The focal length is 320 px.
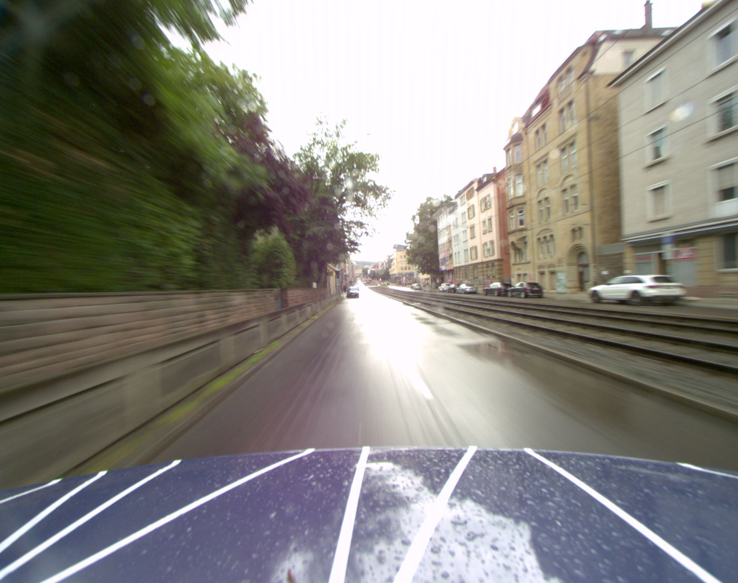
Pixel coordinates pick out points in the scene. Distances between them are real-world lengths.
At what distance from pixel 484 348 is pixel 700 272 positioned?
17.8 meters

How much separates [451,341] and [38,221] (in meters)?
8.92

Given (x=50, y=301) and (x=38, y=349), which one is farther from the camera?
(x=50, y=301)

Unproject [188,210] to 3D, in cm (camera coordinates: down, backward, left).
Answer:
(-231, -895, 516)

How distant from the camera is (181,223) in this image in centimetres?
830

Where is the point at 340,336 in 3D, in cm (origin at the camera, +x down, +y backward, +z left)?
(151, -1051, 97)

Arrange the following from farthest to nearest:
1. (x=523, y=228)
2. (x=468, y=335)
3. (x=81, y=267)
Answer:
(x=523, y=228) > (x=468, y=335) > (x=81, y=267)

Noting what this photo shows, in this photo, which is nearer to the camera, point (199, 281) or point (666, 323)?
point (199, 281)

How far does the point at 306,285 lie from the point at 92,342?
22.9 metres

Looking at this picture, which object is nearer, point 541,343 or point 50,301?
point 50,301

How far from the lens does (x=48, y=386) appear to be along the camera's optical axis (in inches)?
171

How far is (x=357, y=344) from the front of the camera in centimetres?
916

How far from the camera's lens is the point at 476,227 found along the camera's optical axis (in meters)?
48.4

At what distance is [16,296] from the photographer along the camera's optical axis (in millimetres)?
4396

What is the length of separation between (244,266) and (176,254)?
5759 millimetres

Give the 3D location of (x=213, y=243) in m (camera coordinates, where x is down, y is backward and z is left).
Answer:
(-1.53, -10.07, 4.97)

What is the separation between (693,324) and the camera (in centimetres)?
950

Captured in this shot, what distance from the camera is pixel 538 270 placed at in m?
32.6

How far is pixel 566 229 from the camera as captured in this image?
28.0 m

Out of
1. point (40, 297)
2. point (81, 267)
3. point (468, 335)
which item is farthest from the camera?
point (468, 335)

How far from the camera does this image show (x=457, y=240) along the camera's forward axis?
5854cm

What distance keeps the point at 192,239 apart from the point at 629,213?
85.7 ft

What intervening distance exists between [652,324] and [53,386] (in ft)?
49.8
